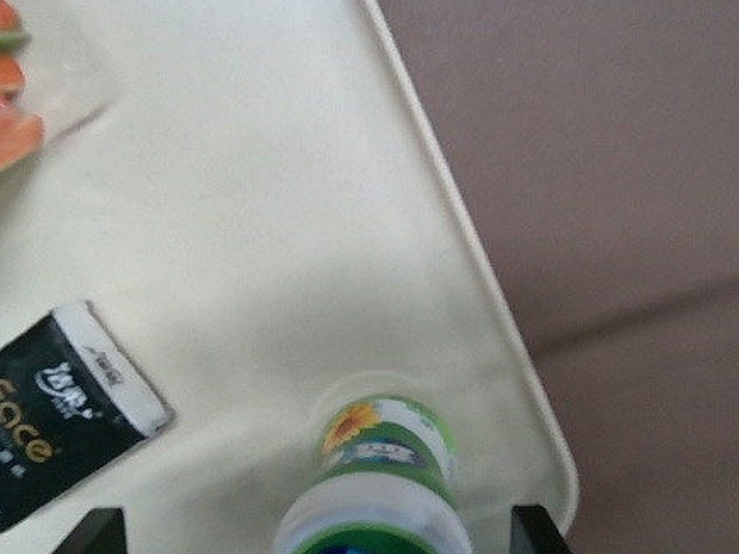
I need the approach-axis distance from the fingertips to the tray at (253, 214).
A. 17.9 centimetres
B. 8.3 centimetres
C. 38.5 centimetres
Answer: B.
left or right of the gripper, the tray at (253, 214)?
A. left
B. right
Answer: A.
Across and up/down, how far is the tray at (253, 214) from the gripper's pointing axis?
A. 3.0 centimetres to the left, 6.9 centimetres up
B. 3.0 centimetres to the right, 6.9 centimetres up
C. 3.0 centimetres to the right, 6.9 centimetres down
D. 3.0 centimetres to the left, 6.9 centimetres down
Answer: A.
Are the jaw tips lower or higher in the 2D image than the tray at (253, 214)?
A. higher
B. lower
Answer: B.
